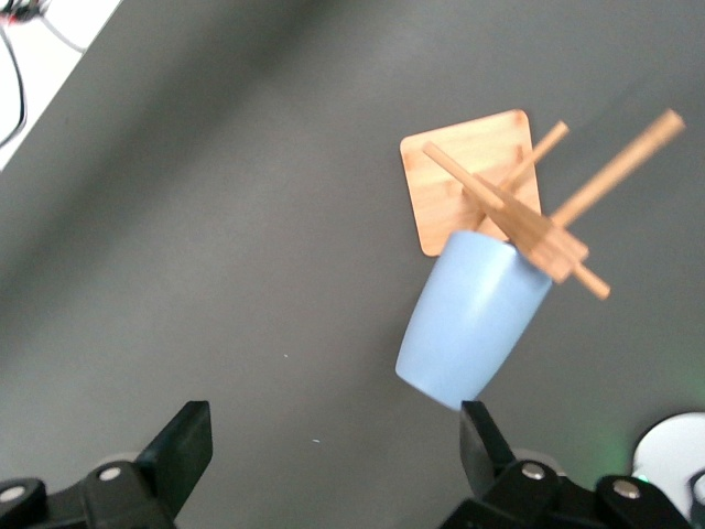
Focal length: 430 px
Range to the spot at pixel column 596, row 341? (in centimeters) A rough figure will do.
~60 cm
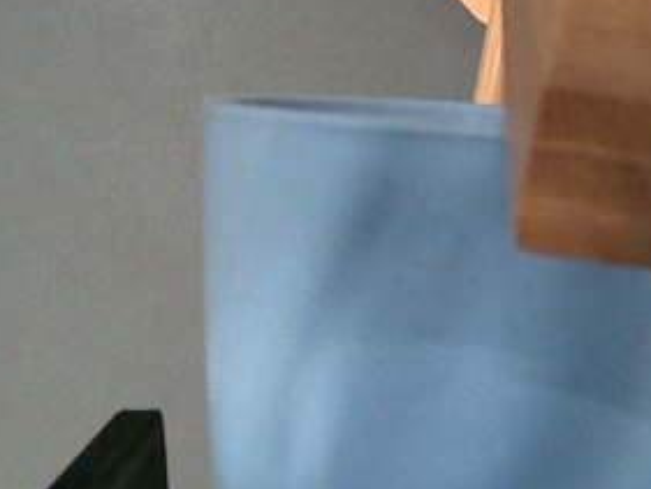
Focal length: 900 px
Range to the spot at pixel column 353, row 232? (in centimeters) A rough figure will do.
~11 cm
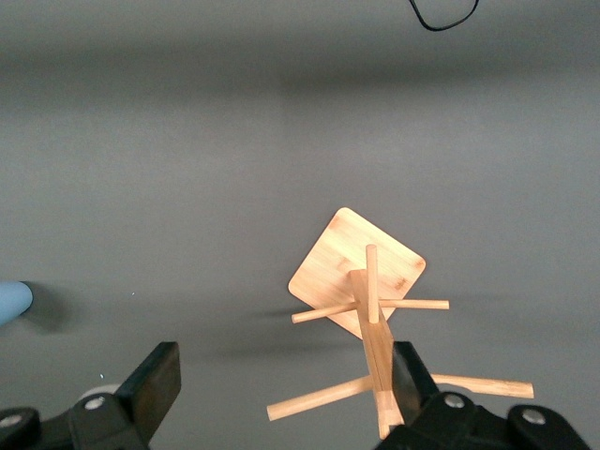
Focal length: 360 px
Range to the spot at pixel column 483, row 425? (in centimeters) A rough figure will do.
~10 cm
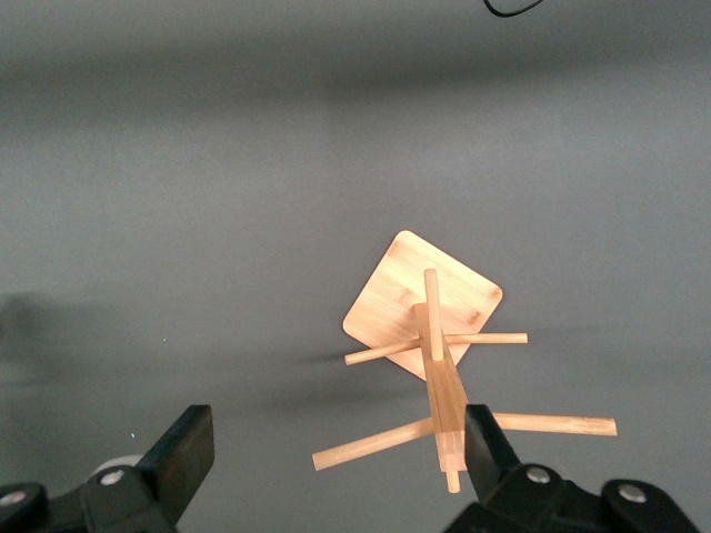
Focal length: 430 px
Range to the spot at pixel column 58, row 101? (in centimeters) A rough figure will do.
~59 cm
